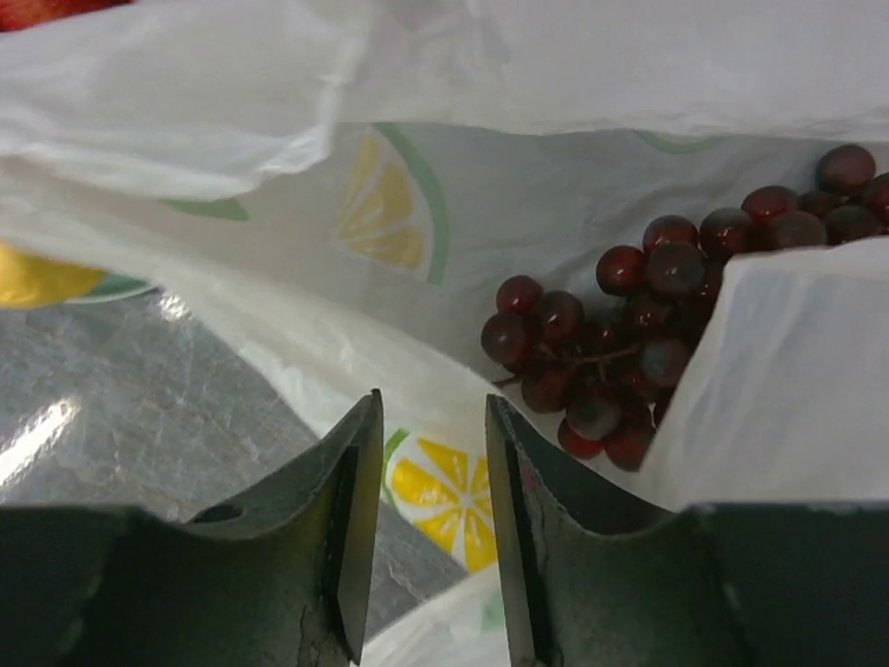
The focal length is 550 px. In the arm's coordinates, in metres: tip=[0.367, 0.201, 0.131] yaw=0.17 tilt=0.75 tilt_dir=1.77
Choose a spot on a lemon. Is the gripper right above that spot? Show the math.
Lemon: pixel (35, 281)
Where the gripper would land: (443, 352)
Offset right in the image ≈ -0.149 m
Offset up in the image ≈ 0.036 m
Image right, in the arm's axes = (cos(yaw), sin(yaw)) = (cos(0.17), sin(0.17)) = (0.986, 0.169)
Image up, in the arm's axes = (-sin(yaw), cos(yaw)) = (-0.169, 0.986)
Move = offset right × image right + offset up × image up = -0.149 × (0.986, 0.169) + 0.036 × (-0.169, 0.986) = (-0.153, 0.010) m
New position = tip + move = (0.367, 0.201) + (-0.153, 0.010) = (0.214, 0.211) m
Length of the move = √((-0.153)² + 0.010²) = 0.153 m
Lined up (within 0.02 m)? 0.153 ≥ 0.02, so no
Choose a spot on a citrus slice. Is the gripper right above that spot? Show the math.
Citrus slice: pixel (393, 216)
Where the gripper would land: (443, 352)
Offset right in the image ≈ -0.023 m
Offset up in the image ≈ 0.064 m
Image right, in the arm's axes = (cos(yaw), sin(yaw)) = (cos(0.17), sin(0.17)) = (0.986, 0.169)
Image up, in the arm's axes = (-sin(yaw), cos(yaw)) = (-0.169, 0.986)
Move = offset right × image right + offset up × image up = -0.023 × (0.986, 0.169) + 0.064 × (-0.169, 0.986) = (-0.033, 0.059) m
New position = tip + move = (0.367, 0.201) + (-0.033, 0.059) = (0.334, 0.260) m
Length of the move = √((-0.033)² + 0.059²) = 0.068 m
Lined up (within 0.02 m)? 0.068 ≥ 0.02, so no
